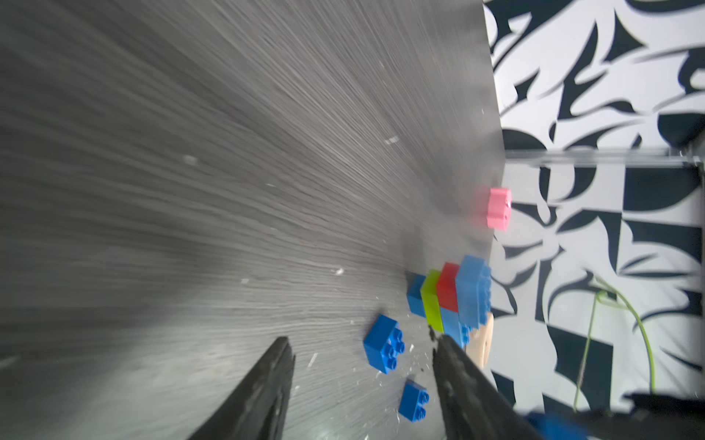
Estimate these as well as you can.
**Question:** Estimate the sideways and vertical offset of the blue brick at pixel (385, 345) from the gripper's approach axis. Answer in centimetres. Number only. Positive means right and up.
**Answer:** (2.3, -10.4)

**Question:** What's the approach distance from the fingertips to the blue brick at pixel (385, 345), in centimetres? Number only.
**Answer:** 7.8

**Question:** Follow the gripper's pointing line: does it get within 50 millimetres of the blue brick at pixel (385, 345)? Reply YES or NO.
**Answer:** NO

